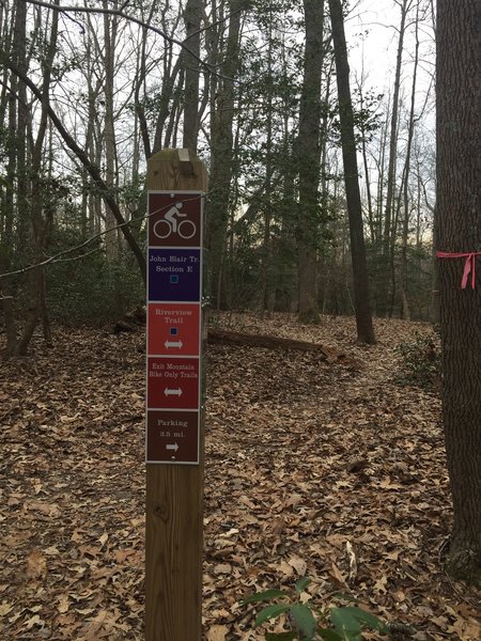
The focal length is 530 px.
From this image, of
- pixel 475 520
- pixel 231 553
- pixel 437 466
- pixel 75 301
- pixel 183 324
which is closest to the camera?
pixel 183 324

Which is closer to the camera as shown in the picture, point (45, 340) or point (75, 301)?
point (45, 340)

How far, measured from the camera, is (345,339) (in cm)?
1505

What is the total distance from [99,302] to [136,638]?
11.0m

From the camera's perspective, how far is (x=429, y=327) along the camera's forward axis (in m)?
20.2

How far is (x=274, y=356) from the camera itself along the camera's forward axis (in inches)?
447

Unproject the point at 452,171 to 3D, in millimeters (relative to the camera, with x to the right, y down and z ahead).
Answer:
(1288, -905, 3211)

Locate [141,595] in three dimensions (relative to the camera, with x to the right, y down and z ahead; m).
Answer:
(-0.66, 1.83, 3.53)

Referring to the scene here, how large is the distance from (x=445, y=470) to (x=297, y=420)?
2.70 meters

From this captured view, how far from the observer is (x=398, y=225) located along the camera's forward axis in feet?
104

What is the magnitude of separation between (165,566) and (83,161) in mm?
8115

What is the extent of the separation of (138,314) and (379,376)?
6.12m

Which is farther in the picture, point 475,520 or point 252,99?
point 252,99

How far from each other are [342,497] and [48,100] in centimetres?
801

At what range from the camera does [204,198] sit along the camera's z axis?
2455mm

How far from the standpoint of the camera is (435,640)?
9.57 ft

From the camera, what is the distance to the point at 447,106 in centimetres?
323

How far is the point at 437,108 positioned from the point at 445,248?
891mm

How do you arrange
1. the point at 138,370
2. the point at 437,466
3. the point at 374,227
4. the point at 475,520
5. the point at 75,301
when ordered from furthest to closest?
1. the point at 374,227
2. the point at 75,301
3. the point at 138,370
4. the point at 437,466
5. the point at 475,520

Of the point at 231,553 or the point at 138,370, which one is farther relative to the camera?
the point at 138,370

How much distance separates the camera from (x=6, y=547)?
4.18 m

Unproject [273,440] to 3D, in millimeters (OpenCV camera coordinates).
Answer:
(409, 1510, 6645)

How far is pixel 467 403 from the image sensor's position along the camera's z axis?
325 centimetres
